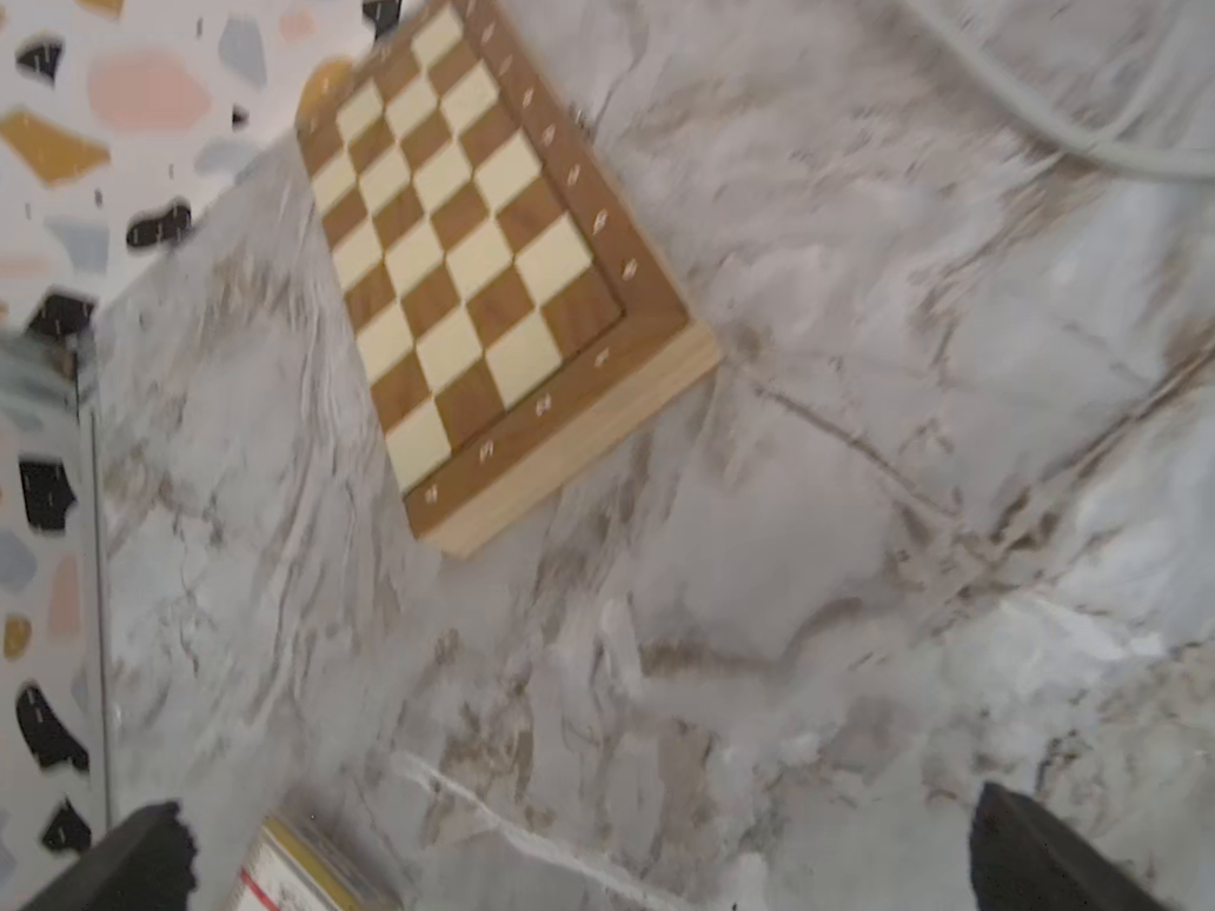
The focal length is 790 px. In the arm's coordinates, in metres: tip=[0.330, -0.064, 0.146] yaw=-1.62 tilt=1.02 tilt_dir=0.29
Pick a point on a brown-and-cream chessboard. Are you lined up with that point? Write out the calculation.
Brown-and-cream chessboard: at (484, 245)
Spot straight below the gripper: (838, 830)
Offset right in the image ≈ -0.097 m
Offset up in the image ≈ 0.180 m
Image right, in the arm's axes = (cos(yaw), sin(yaw)) = (cos(-1.62), sin(-1.62)) = (-0.049, -0.999)
Image up, in the arm's axes = (-sin(yaw), cos(yaw)) = (0.999, -0.049)
Move = offset right * image right + offset up * image up = -0.097 * (-0.049, -0.999) + 0.180 * (0.999, -0.049) = (0.185, 0.088) m
Goal = tip + move = (0.330, -0.064) + (0.185, 0.088) = (0.515, 0.024) m
Distance to move = sqrt(0.185^2 + 0.088^2) = 0.205 m
Lined up (within 0.02 m)? 0.205 >= 0.02, so no
